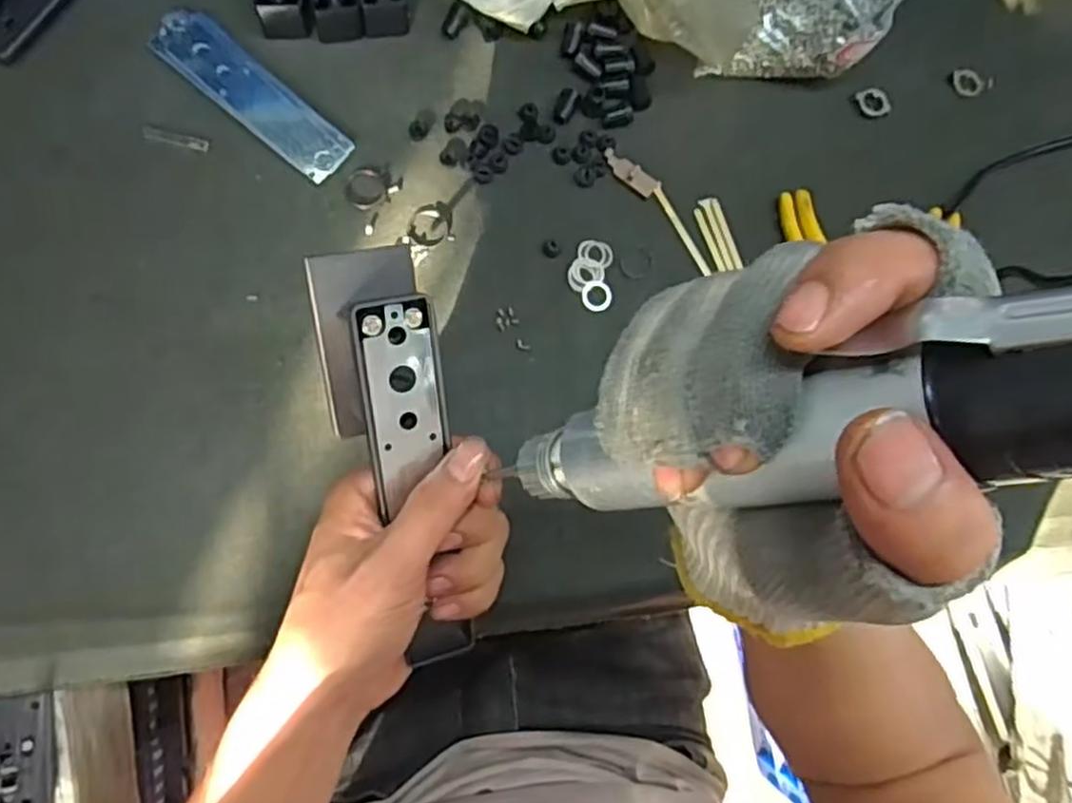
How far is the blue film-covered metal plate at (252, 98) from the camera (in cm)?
47.0
